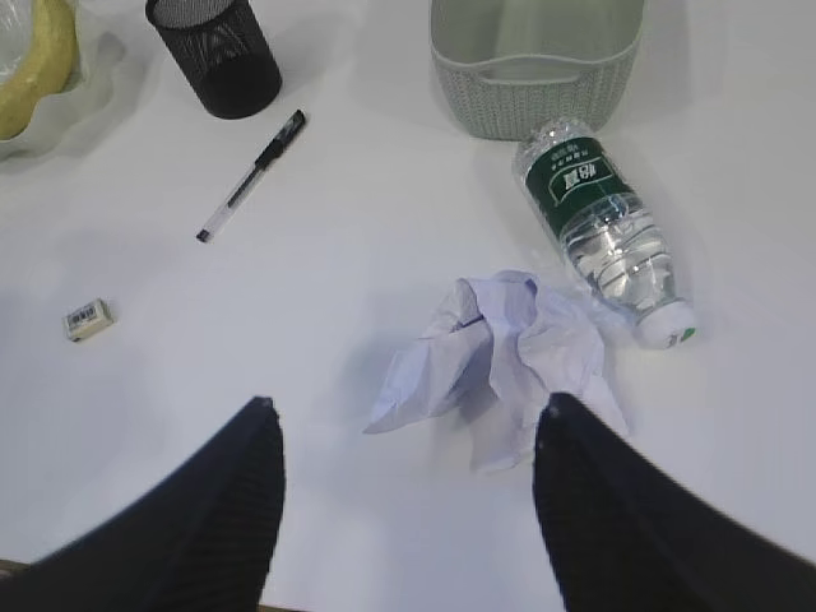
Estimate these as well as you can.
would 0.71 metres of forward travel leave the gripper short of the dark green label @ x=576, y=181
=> No
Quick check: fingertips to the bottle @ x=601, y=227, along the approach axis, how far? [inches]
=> Approximately 11 inches.
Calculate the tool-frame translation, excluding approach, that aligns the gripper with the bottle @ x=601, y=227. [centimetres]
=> It's 13 centimetres to the right and 6 centimetres down in the gripper's frame.
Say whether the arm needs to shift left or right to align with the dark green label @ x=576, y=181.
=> From what I can see, right.
